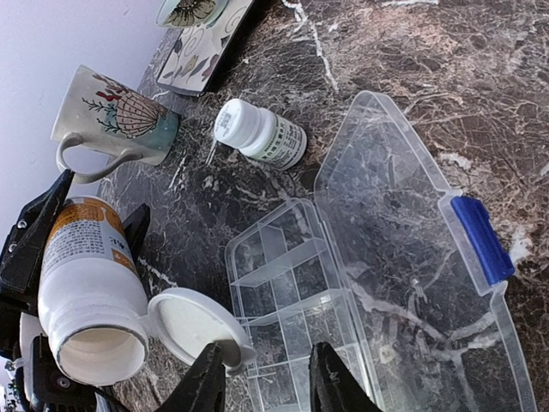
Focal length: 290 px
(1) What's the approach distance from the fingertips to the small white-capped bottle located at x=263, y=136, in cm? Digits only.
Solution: 9.3
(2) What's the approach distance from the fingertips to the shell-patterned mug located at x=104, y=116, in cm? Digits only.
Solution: 21.7
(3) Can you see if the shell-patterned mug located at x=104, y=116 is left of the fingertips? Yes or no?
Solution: yes
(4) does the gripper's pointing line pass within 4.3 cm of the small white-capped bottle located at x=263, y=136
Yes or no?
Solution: no
